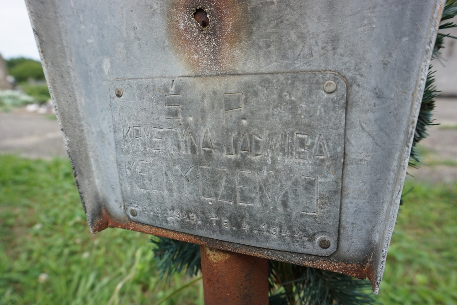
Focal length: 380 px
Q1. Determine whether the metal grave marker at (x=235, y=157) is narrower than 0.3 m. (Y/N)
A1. Y.

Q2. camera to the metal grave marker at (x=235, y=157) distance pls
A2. 238 mm.

